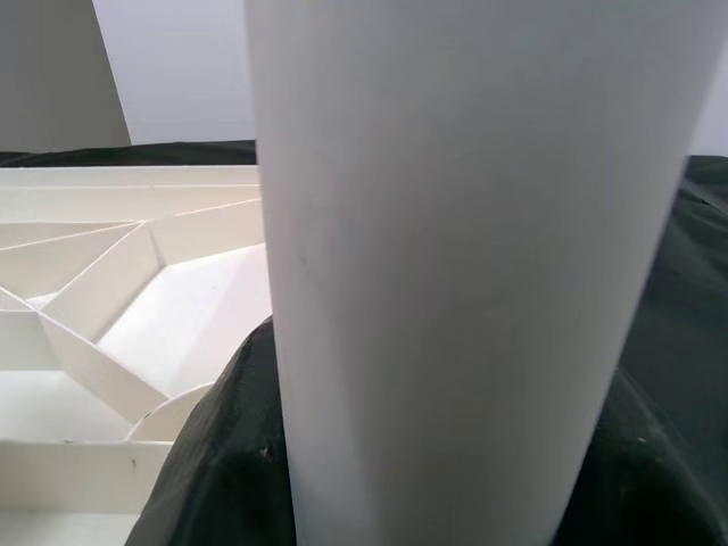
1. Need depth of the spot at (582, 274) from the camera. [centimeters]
About 5.2 cm
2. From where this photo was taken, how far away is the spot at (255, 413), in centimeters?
About 6.0 cm
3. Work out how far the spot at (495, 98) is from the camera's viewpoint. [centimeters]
About 4.4 cm
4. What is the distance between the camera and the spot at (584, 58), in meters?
About 0.043 m
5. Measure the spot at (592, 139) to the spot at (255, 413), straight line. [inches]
About 2.0 in
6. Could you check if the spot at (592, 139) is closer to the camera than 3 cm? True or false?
False
